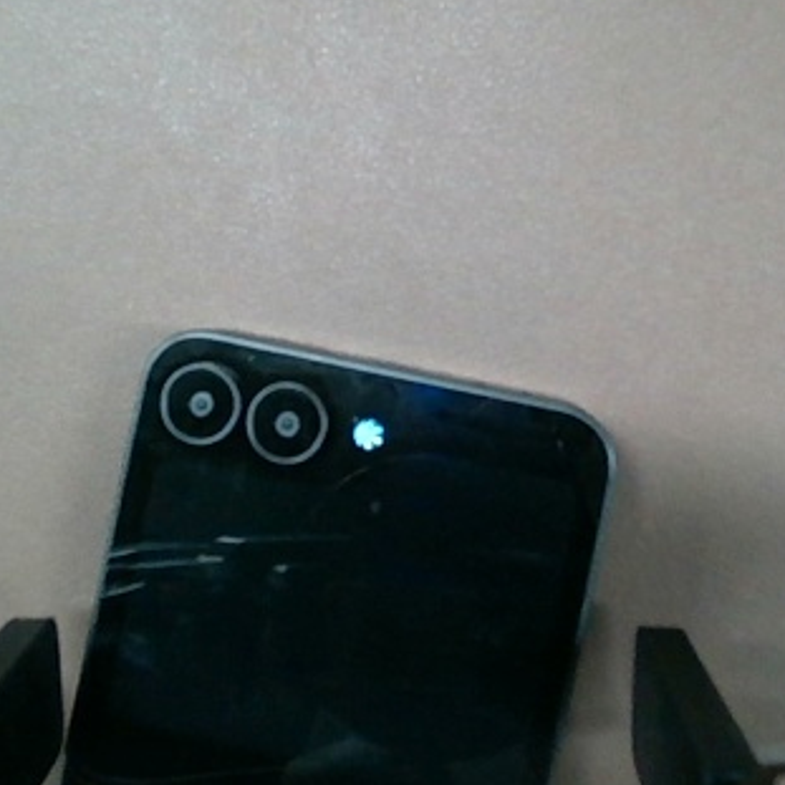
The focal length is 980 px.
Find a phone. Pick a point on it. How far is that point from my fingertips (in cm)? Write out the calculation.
Where the fingertips would meet: at (356, 649), depth ~ 16.4 cm
Phone: at (344, 607), depth ~ 15.2 cm
Ahead = object depth - fingertip depth = 15.2 - 16.4 = -1.2 cm
Right of the fingertips ~ -0.1 cm
Down from the fingertips ~ -1.1 cm
Distance = sqrt(ahead**2 + right**2 + down**2) = sqrt((-1.2)**2 + (-0.1)**2 + (-1.1)**2) = 1.6 cm
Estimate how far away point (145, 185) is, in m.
0.161
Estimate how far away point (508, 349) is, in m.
0.157
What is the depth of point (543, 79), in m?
0.158
